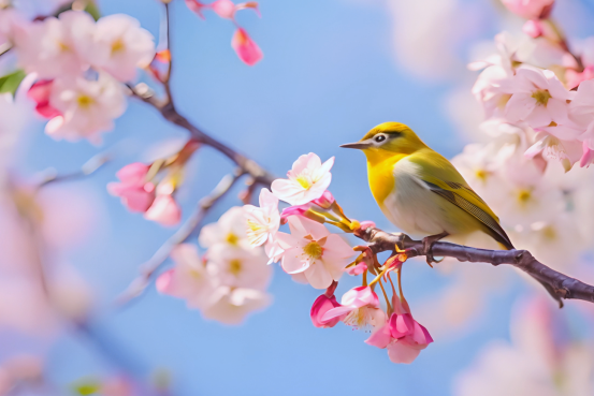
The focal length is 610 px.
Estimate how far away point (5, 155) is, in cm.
30.6
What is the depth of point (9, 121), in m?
0.307
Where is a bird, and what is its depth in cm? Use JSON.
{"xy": [428, 192], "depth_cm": 26.2}
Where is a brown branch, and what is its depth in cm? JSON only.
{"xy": [522, 264], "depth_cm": 21.9}
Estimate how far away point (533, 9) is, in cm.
28.0
